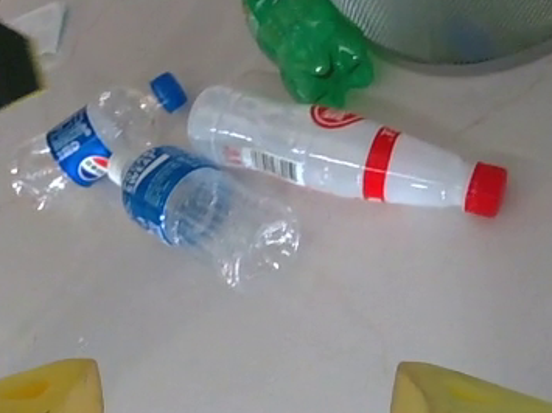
Keeping the red cap at (487, 187) where it is, which way must the green bottle be moved to reach it, right or left?
[A] right
[B] left
[A] right

quick one: in the image, would the red cap at (487, 187) go down or up to get to the green bottle?
[A] up
[B] down
[A] up

Does the red cap at (487, 187) have a width above 0.3 inches?
[A] No
[B] Yes
[B] Yes

